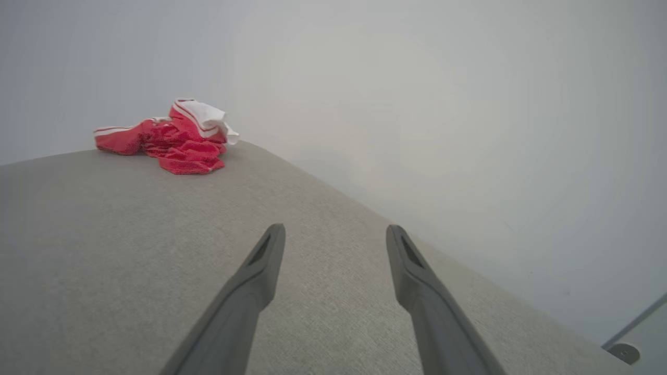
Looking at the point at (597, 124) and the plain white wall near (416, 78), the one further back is the plain white wall near (416, 78).
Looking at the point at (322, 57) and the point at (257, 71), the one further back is the point at (257, 71).
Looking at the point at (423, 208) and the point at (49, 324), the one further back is the point at (423, 208).
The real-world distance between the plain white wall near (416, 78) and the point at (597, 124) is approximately 0.301 metres.
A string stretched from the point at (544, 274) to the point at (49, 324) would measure 0.681 metres.
